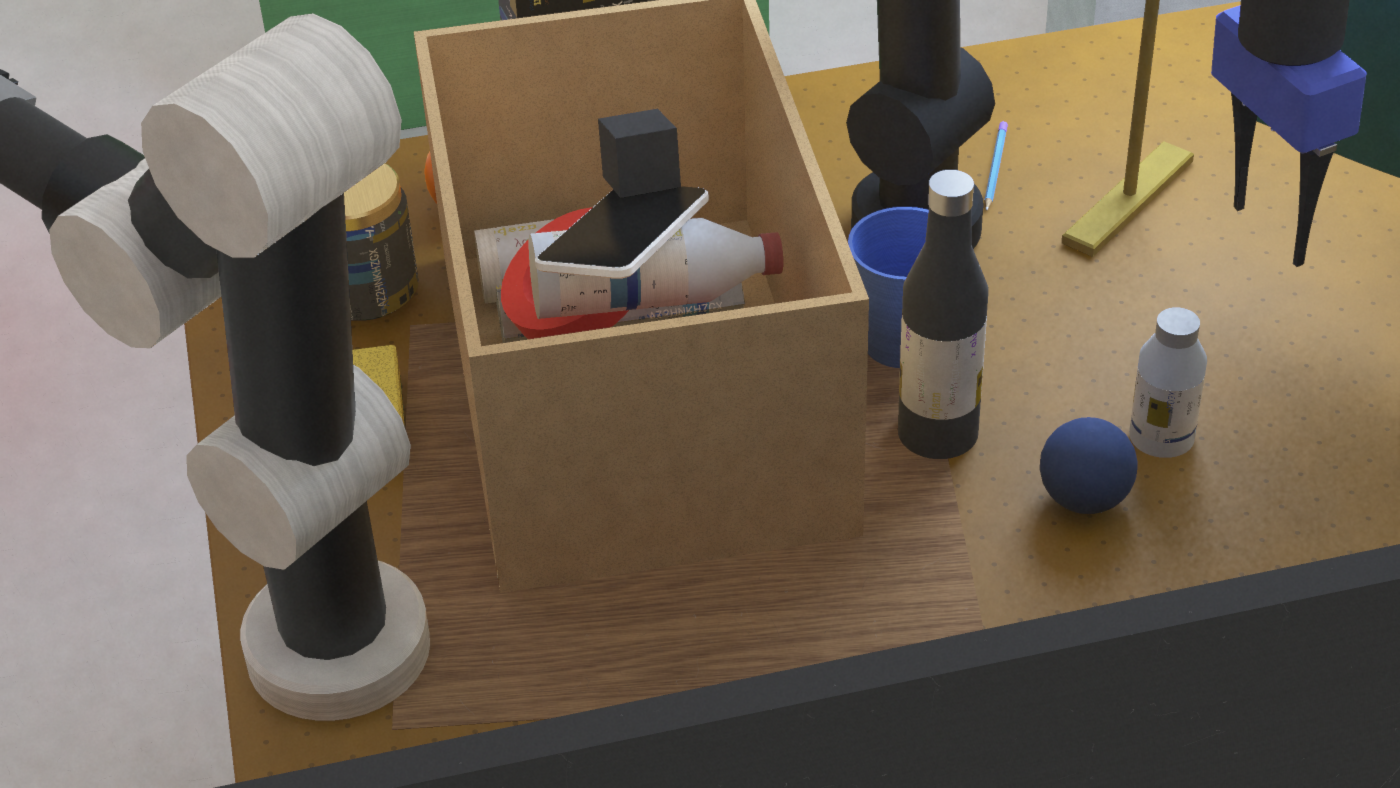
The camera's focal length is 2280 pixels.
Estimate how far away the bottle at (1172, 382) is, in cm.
159.9
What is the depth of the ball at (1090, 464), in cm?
157.5
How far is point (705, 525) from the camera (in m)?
1.58
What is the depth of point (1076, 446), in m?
1.59
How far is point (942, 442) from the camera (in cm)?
166.3
